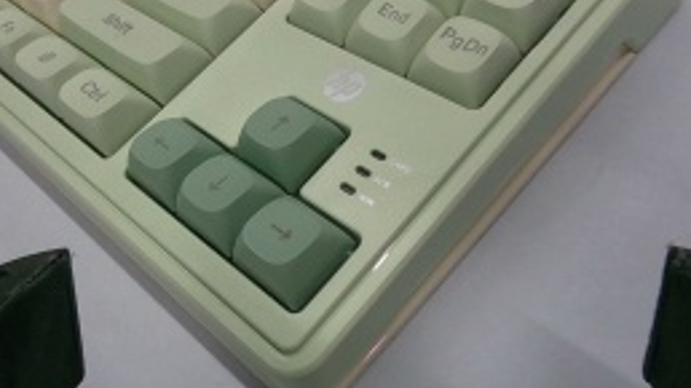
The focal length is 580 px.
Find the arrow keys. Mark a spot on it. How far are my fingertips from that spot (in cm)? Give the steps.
Where the fingertips would meet: pixel (353, 261), depth ≈ 11.2 cm
Arrow keys: pixel (231, 194), depth ≈ 11.7 cm
Forward = object depth − fingertip depth = 11.7 − 11.2 = 0.5 cm
Right of the fingertips ≈ -2.4 cm
Down from the fingertips ≈ -1.3 cm
Distance = √(forward² + right² + down²) = √(0.5² + (-2.4)² + (-1.3)²) = 2.8 cm
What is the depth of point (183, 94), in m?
0.14
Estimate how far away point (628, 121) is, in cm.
14.3
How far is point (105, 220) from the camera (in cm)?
13.3
